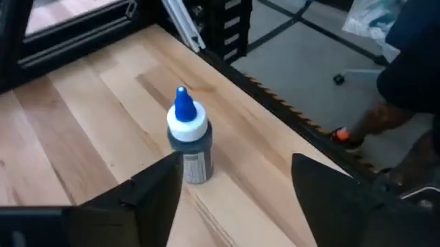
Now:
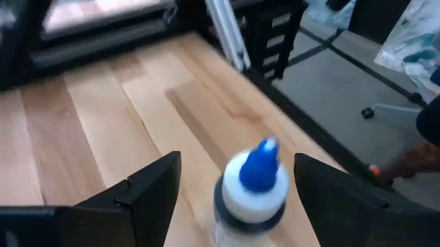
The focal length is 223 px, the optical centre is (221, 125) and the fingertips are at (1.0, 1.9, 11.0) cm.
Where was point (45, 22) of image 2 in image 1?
[25, 27]
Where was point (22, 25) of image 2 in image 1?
[7, 31]
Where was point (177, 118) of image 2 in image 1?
[148, 96]
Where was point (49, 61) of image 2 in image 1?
[30, 61]
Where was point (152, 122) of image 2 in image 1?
[129, 103]
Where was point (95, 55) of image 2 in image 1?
[73, 54]
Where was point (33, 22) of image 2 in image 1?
[16, 28]
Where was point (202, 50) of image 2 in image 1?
[163, 39]
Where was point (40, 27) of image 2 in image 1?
[22, 31]
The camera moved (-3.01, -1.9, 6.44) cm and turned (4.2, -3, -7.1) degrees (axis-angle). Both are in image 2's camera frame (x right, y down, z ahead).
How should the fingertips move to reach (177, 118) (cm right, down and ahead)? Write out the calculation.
Same point in image 1: (148, 96)
Lens distortion: small
Without the rotation = (148, 96) rotated by (-4.2, 3, 7.1) degrees = (164, 105)
Disparity in x = 164 - 177 = -13 px
Pixels from centre = 164 - 221 = -57 px
Depth = (focal length · move right - pixels from centre · move ahead) / disparity = (223 · (-3.01) - (-57) · 6.44) / (-13) = (-671.23 - (-367.08)) / (-13) = -304.15 / (-13) = 23.4 cm
Right of the camera = (x - centre x) · depth / focal length = (177 - 221) · 23.4 / 223 = -4.6 cm
Down from the camera = (y - centre y) · depth / focal length = (118 - 125) · 23.4 / 223 = -0.7 cm
Offset = (right, down, depth) - fingertips = (-4.6, -0.7, 23.4) - (1.0, 1.9, 11.0) = (-5.6, -2.6, 12.4) cm
Would the fingertips close on that exact spot? no
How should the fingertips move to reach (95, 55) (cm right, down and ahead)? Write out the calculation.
Same point in image 1: (73, 54)
Lens distortion: small
Without the rotation = (73, 54) rotated by (-4.2, 3, 7.1) degrees = (101, 58)
Disparity in x = 101 - 95 = 6 px, too small to triangulate
Depth ≈ 27.4 cm
Right of the camera ≈ -15.7 cm
Down from the camera ≈ -8.7 cm
Offset = (right, down, depth) - fingertips = (-15.7, -8.7, 27.4) - (1.0, 1.9, 11.0) = (-16.7, -10.6, 16.4) cm
Would the fingertips close on that exact spot? no
